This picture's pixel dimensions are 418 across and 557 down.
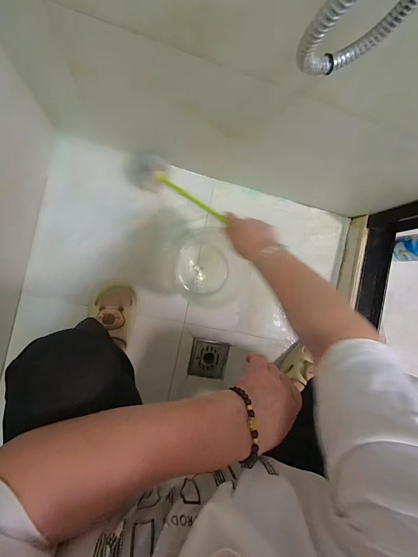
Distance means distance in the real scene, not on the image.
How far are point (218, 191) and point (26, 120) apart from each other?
0.437 metres

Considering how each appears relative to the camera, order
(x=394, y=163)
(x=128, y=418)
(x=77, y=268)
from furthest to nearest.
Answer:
(x=77, y=268), (x=394, y=163), (x=128, y=418)

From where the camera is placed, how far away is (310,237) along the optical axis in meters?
0.811

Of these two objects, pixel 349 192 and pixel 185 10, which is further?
pixel 349 192

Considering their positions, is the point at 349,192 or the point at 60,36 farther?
the point at 349,192

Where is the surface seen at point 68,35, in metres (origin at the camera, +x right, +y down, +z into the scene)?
(-0.205, -0.356, 0.412)

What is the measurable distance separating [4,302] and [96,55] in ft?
1.635

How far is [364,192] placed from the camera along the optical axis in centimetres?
70.1

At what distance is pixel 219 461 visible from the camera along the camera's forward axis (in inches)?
9.37

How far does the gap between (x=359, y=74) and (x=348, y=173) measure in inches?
9.24

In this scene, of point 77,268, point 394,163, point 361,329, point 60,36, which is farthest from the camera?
point 77,268

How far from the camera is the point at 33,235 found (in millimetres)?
654

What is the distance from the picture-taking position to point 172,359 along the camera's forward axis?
74.4cm

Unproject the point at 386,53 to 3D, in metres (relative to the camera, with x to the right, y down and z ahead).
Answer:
(0.275, -0.349, 0.435)

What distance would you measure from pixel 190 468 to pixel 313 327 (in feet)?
0.698

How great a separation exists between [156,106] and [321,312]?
1.659 feet

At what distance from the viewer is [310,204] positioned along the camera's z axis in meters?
0.807

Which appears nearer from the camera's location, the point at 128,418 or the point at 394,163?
the point at 128,418

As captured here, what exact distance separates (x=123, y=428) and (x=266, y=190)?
707mm

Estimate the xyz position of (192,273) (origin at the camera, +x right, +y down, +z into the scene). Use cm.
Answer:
(-4.3, -1.2, 74.8)

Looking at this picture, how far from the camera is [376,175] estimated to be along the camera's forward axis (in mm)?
636

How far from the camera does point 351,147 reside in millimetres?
592

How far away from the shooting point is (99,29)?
43.0 centimetres
